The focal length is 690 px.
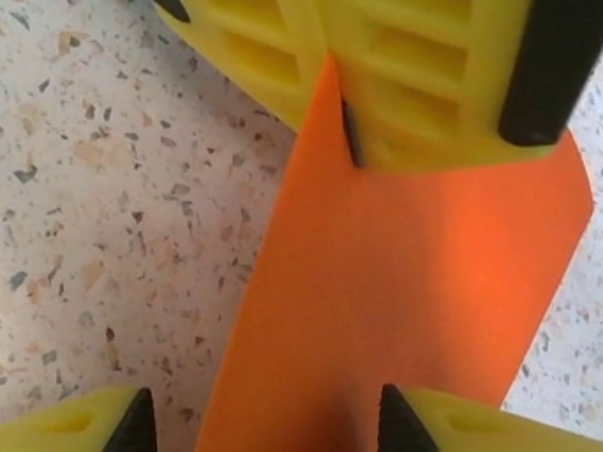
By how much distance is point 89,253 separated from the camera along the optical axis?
0.11 m

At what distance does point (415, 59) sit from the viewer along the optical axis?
0.07 m

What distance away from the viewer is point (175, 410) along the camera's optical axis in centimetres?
11.9

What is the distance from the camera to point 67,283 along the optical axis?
0.366 feet

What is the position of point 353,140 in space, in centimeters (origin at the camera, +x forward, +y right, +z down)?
(9.5, 0.7, -1.2)

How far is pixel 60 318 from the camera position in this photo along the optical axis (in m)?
0.11

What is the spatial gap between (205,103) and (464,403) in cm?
7.5

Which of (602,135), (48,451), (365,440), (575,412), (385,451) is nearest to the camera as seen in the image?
(48,451)

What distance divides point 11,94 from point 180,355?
0.05m

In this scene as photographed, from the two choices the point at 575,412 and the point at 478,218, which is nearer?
the point at 478,218

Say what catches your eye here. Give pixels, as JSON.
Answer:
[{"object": "paper", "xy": [397, 265]}]

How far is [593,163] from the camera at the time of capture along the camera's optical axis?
205 mm

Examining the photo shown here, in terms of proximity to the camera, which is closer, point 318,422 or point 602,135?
point 318,422

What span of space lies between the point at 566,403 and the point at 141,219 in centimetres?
11.9

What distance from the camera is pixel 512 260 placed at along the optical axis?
0.16 metres

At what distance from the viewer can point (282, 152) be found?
0.14 m

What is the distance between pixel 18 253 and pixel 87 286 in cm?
1.2

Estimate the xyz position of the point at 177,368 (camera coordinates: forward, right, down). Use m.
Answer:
(0.120, -0.022, 0.024)
